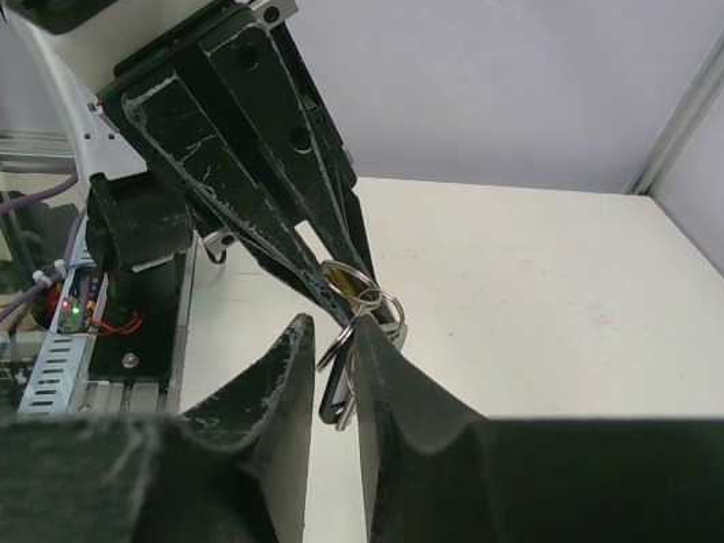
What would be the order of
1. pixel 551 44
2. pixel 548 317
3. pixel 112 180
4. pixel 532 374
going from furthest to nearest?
pixel 551 44 → pixel 548 317 → pixel 532 374 → pixel 112 180

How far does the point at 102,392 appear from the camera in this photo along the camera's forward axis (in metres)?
0.447

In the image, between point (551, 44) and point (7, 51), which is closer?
point (7, 51)

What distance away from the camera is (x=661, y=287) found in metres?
0.698

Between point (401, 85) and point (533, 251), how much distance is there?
0.955 feet

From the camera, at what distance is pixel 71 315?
50.0 cm

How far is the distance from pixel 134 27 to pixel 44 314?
43.8 cm

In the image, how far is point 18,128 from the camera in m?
0.689

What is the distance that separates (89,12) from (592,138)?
832mm

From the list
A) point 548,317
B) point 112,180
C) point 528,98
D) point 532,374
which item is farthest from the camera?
point 528,98

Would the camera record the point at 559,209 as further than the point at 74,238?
Yes

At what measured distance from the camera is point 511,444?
0.034 metres

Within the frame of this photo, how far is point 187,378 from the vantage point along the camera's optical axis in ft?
1.545

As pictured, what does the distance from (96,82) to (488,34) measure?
2.096ft

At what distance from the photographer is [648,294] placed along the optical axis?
0.683 metres

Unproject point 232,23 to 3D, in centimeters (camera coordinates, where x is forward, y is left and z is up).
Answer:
(16.9, 4.2, 8.1)

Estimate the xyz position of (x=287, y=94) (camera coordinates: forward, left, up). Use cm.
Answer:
(17.9, 2.6, 6.0)

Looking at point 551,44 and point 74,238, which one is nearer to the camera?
point 74,238

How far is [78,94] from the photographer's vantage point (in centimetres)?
42.9

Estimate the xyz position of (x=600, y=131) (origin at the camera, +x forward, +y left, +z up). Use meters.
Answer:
(0.841, -0.374, 0.220)

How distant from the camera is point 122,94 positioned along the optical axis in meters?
0.171

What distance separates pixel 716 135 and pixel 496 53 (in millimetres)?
352

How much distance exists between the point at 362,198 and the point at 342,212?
0.525 m
